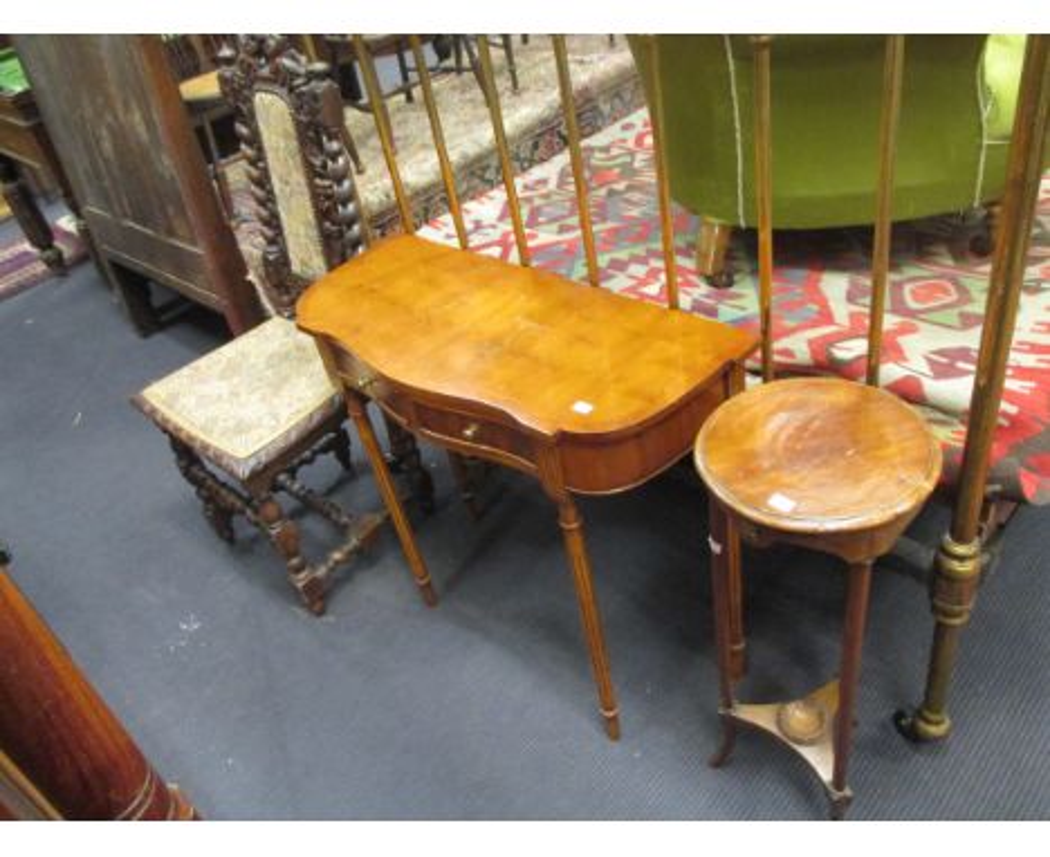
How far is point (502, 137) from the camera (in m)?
1.436
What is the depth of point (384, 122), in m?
1.536
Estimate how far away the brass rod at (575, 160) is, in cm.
132.9
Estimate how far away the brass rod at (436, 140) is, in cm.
154.0
